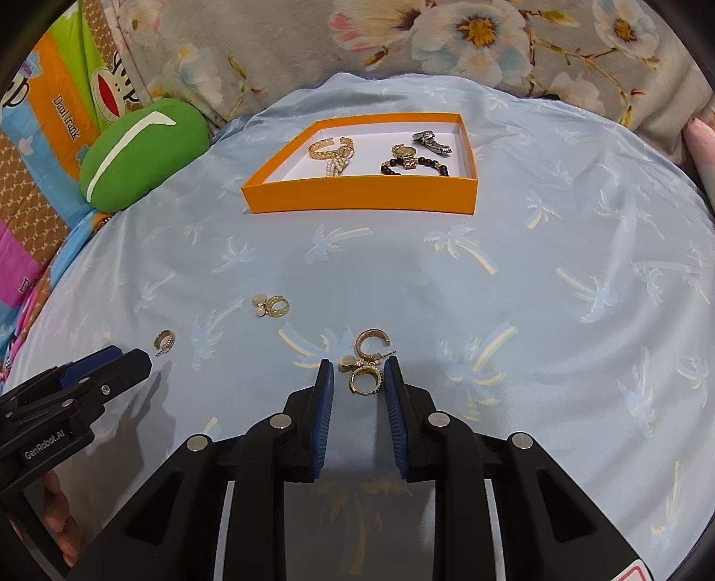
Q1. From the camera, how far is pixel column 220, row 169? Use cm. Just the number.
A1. 36.0

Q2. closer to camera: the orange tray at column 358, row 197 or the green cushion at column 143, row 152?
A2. orange tray

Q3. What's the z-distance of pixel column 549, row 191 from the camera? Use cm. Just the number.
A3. 20.6

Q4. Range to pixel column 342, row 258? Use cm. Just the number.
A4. 18.6

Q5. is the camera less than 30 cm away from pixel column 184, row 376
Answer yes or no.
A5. Yes.

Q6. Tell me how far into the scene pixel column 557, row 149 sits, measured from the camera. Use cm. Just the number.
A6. 24.6

